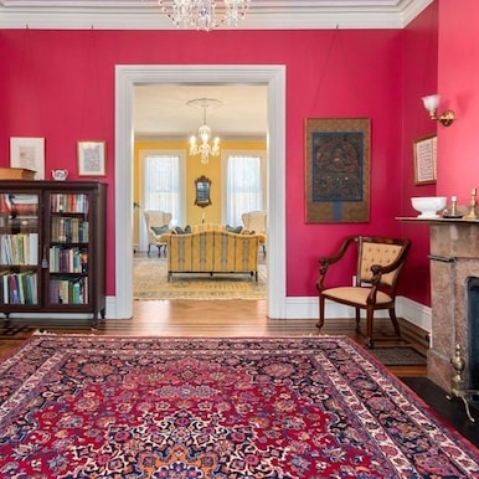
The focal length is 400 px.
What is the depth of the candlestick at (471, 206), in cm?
236.9
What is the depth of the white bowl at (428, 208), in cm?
270.7
